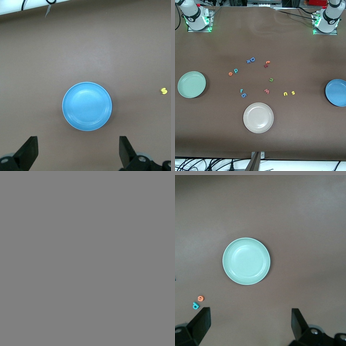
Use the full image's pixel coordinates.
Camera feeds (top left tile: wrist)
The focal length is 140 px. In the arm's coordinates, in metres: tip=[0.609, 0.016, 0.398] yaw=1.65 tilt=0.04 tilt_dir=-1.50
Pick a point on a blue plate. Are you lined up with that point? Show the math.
Blue plate: at (87, 106)
Going straight down, the gripper lands at: (89, 93)
Gap right in the image ≈ -0.010 m
Gap up in the image ≈ -0.052 m
Image right, in the arm's axes = (cos(yaw), sin(yaw)) = (cos(1.65), sin(1.65)) = (-0.079, 0.997)
Image up, in the arm's axes = (-sin(yaw), cos(yaw)) = (-0.997, -0.079)
Move = gap right × image right + gap up × image up = -0.010 × (-0.079, 0.997) + (-0.052) × (-0.997, -0.079) = (0.053, -0.006) m
New position = tip + move = (0.609, 0.016) + (0.053, -0.006) = (0.662, 0.010) m
Distance to move = √(0.053² + (-0.006)²) = 0.053 m
Lined up (within 0.02 m)? 0.053 ≥ 0.02, so no
